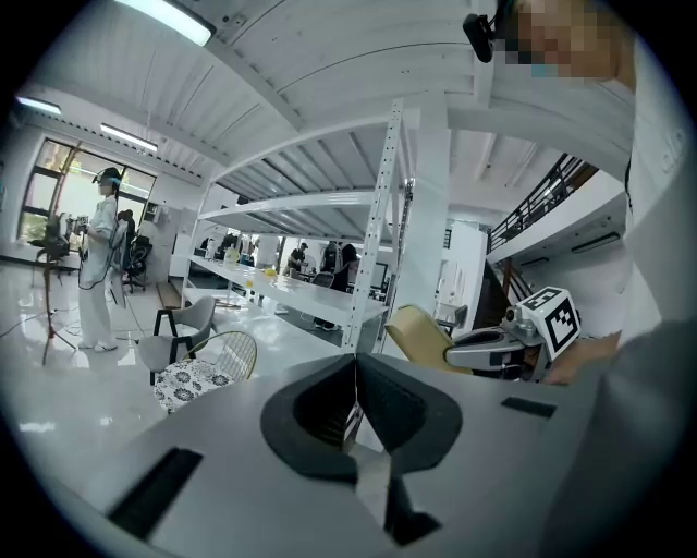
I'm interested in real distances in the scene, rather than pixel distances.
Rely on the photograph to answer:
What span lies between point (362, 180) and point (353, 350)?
1.165m

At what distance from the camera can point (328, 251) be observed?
242.8cm

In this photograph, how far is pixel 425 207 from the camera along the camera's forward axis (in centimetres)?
90.6

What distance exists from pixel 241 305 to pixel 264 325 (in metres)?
0.479

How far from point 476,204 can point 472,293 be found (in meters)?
4.531

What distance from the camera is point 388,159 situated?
54.2cm

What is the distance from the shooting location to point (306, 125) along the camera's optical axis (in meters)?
1.509

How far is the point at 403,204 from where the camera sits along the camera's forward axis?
1.113m

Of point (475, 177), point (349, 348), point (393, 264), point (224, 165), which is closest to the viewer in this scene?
point (349, 348)

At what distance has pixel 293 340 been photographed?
1.068 m

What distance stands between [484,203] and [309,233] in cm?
668.5

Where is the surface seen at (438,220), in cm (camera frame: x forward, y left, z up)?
(86.8, -51.0, 31.4)

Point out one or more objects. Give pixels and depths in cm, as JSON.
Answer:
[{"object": "container", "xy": [422, 334], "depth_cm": 22.3}]

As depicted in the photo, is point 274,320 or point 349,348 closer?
point 349,348

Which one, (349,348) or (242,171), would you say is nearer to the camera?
(349,348)

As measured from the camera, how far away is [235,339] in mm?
824

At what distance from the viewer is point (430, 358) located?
8.39 inches

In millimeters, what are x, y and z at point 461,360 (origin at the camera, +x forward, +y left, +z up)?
(184, -151, -117)
